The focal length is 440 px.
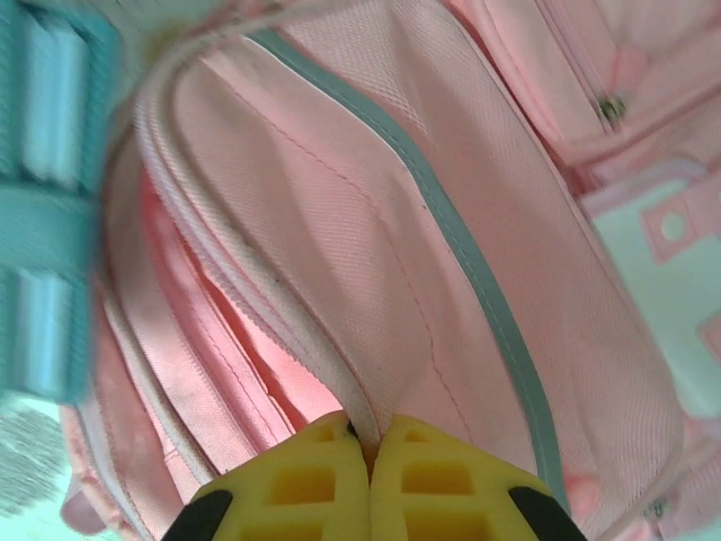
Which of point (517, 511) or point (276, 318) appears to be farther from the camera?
point (276, 318)

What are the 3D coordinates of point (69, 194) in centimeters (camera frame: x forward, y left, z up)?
(10.4, 7.0, 1.8)

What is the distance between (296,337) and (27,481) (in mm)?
269

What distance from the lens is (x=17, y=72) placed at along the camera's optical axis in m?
0.097

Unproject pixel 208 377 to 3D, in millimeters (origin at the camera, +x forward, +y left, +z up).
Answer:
(172, 61, -42)

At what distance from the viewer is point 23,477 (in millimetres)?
250

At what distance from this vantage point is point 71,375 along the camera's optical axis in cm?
12.1

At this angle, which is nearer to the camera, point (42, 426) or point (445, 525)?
point (445, 525)

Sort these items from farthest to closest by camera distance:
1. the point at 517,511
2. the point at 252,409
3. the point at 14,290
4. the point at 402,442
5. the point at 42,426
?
the point at 42,426 → the point at 252,409 → the point at 14,290 → the point at 402,442 → the point at 517,511

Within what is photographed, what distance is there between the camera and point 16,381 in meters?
0.116

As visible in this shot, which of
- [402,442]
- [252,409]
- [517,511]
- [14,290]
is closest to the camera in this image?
[517,511]

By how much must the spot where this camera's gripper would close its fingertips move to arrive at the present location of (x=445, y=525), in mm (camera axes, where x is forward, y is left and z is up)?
(-35, -10, 1)

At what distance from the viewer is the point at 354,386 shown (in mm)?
83

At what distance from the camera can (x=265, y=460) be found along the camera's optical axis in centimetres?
7.2

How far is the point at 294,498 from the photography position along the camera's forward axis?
0.072 m

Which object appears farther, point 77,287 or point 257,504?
point 77,287

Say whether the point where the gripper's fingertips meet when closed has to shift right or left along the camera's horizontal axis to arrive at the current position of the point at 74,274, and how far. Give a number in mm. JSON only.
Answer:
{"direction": "left", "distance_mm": 75}

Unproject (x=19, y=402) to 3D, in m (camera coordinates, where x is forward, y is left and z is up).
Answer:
(0.248, 0.197, -0.076)

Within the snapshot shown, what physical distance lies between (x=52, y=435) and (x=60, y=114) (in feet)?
0.750

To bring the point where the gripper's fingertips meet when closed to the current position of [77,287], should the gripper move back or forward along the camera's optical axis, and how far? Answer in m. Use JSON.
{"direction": "forward", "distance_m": 0.020}

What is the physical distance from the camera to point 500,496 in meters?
0.060

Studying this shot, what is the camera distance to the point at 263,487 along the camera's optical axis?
0.211ft

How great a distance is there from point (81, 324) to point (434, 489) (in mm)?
103

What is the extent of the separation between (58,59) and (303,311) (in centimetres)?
8.0

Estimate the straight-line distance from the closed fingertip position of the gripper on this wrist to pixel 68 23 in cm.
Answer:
11.3

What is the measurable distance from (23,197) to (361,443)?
93 millimetres

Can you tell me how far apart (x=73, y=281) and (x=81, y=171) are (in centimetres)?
2.8
